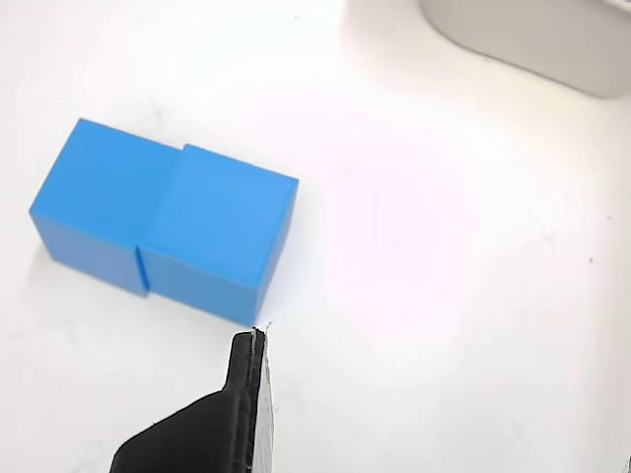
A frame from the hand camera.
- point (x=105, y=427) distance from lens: 26.6 centimetres.
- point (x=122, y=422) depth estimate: 26.8 centimetres.
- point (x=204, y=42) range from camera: 35.6 centimetres.
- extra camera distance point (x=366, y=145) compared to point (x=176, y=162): 7.7 centimetres.
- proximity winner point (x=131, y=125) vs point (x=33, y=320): Point (x=33, y=320).
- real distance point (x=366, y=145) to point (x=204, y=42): 10.8 centimetres.
